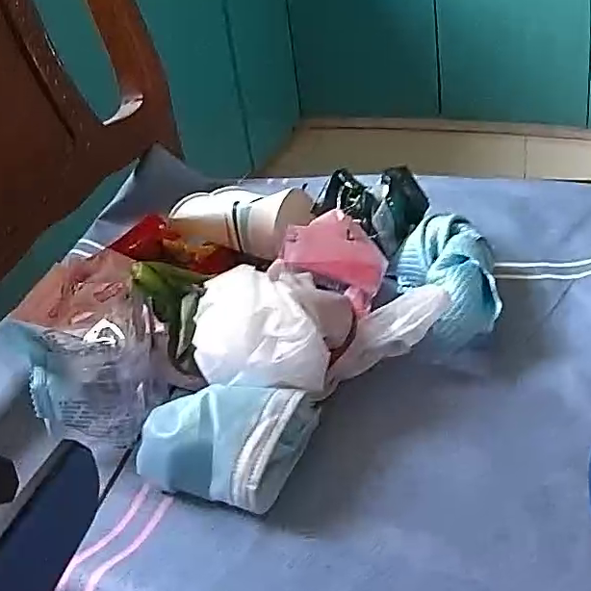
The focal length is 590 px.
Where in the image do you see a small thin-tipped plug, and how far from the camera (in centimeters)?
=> no small thin-tipped plug in this image
